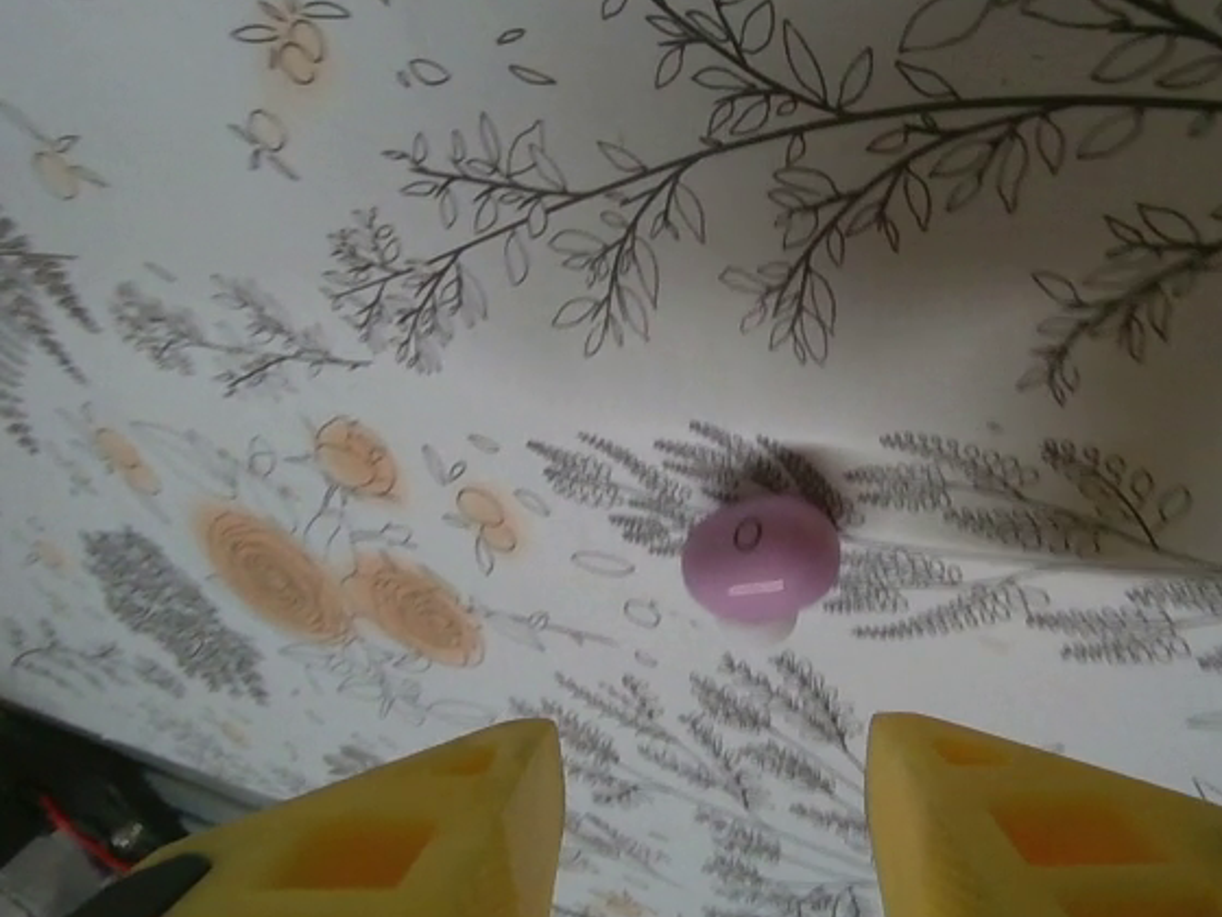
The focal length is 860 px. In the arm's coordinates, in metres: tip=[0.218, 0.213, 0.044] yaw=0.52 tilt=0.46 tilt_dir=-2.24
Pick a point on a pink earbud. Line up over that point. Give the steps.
Pink earbud: pixel (758, 562)
Where the gripper would land: (781, 620)
Error right in the image ≈ -0.003 m
Error up in the image ≈ 0.009 m
Image right, in the arm's axes = (cos(yaw), sin(yaw)) = (cos(0.52), sin(0.52)) = (0.868, 0.497)
Image up, in the arm's axes = (-sin(yaw), cos(yaw)) = (-0.497, 0.868)
Move = error right × image right + error up × image up = -0.003 × (0.868, 0.497) + 0.009 × (-0.497, 0.868) = (-0.007, 0.006) m
Goal = tip + move = (0.218, 0.213) + (-0.007, 0.006) = (0.211, 0.219) m
Length of the move = √((-0.007)² + 0.006²) = 0.009 m
Already lined up (within 0.02 m)? 0.009 < 0.02, so yes
